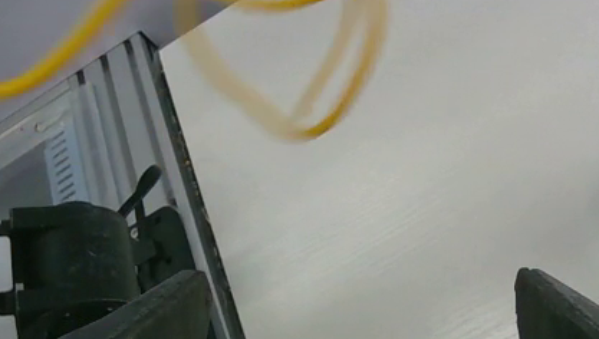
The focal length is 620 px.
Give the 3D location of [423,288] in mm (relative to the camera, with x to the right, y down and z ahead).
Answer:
(82, 79, 401)

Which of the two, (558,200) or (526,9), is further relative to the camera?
(526,9)

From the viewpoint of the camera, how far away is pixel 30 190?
61.5cm

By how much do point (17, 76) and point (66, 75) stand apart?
4.4 cm

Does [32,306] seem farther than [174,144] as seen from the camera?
No

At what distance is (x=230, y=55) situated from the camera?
1.896ft

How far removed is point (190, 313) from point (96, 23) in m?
0.555

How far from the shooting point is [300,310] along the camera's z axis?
434 millimetres

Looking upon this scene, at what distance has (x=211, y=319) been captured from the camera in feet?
1.517

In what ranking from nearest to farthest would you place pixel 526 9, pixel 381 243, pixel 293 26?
pixel 381 243 < pixel 526 9 < pixel 293 26

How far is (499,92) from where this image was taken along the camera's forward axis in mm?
440

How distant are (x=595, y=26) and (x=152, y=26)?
423mm

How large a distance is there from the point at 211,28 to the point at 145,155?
137 mm

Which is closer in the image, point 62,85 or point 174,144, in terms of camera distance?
point 174,144

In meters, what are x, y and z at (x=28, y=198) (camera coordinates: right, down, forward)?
(-0.253, 0.029, 0.611)

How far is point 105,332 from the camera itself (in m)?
0.104

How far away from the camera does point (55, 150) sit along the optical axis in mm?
624

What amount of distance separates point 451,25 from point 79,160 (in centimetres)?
35.9

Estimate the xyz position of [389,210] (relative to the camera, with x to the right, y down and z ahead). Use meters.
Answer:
(0.065, 0.029, 0.438)

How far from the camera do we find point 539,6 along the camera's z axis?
0.457 meters

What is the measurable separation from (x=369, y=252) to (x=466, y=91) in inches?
5.47

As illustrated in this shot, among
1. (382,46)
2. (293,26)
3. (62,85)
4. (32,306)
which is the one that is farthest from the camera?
(62,85)

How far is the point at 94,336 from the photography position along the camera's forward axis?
0.102m
